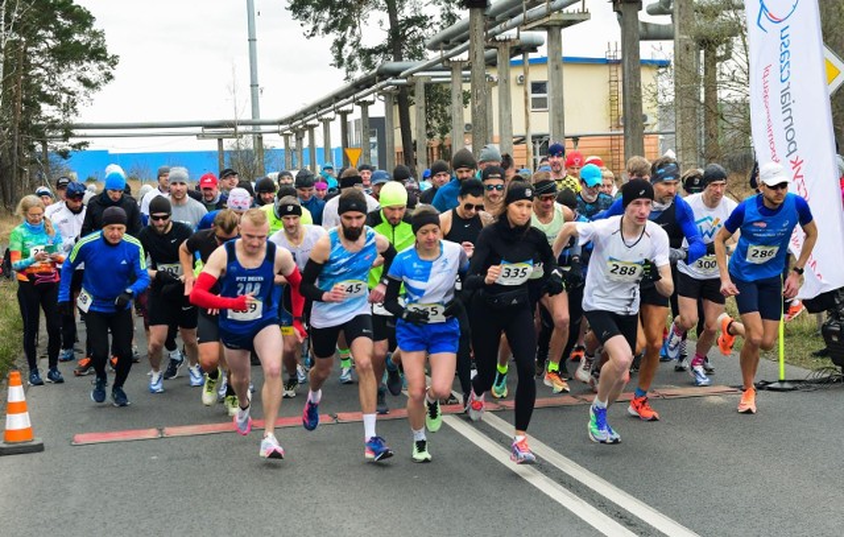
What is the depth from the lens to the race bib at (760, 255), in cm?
1020.3
